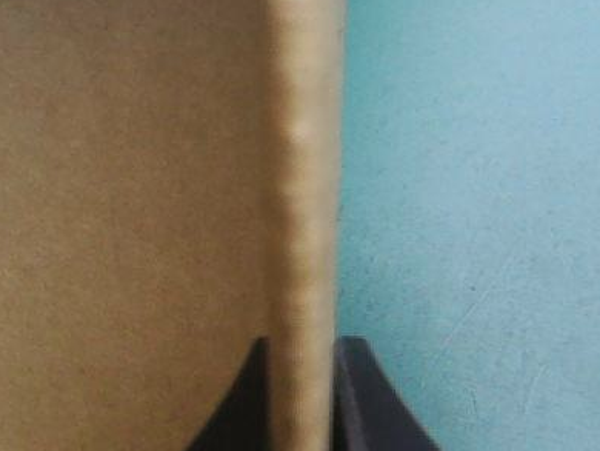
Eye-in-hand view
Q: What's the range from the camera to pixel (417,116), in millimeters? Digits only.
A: 419
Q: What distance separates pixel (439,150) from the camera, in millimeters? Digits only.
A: 411
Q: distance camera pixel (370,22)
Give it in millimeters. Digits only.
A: 441
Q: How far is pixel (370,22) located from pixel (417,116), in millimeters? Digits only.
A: 67
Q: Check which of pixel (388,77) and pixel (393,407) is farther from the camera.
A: pixel (388,77)
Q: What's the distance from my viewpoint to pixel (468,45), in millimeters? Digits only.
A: 428
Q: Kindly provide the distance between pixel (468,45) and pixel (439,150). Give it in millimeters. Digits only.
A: 66
